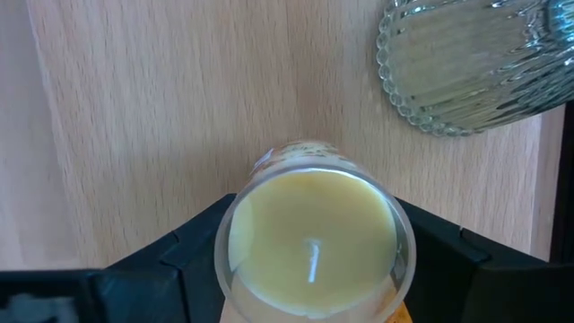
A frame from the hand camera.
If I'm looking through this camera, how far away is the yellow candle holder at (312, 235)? 80 mm
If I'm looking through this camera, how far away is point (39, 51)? 103 mm
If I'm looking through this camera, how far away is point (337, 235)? 80 mm
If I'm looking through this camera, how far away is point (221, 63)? 108 mm
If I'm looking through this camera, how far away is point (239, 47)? 108 mm
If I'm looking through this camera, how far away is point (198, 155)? 113 mm
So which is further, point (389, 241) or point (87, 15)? Point (87, 15)
